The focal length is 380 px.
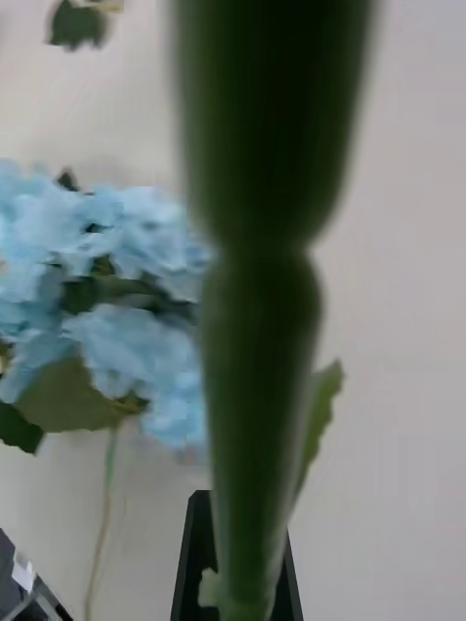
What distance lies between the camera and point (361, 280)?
0.281 meters

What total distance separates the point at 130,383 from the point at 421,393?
8.26 inches

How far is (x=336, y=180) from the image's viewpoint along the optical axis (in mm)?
253

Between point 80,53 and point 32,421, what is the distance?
0.456 meters

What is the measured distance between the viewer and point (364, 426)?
26.7 cm

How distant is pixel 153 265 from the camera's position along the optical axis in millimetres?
294

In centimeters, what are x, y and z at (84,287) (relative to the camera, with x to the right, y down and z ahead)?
(-15.5, -2.6, 41.2)

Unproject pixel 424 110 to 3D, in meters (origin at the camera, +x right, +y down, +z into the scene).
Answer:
(0.142, -0.146, 0.273)

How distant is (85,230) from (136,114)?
0.589ft

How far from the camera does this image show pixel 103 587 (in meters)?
0.363

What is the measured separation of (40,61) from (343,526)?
66.6 centimetres

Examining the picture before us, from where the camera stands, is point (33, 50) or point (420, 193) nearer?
point (420, 193)

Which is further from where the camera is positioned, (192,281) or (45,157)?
(45,157)

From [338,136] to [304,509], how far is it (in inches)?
10.47

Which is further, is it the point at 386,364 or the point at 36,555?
the point at 36,555

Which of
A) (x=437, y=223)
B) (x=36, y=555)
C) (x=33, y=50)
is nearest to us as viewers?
(x=437, y=223)

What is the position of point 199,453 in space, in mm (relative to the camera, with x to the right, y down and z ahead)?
(-25, 123, 329)

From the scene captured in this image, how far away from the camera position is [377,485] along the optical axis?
0.259 m

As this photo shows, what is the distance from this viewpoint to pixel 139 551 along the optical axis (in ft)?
1.140

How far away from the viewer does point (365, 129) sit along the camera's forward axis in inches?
11.35

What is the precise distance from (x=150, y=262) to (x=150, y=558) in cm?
26.5

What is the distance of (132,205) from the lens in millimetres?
309

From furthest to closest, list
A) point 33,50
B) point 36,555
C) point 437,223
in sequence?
point 33,50 → point 36,555 → point 437,223
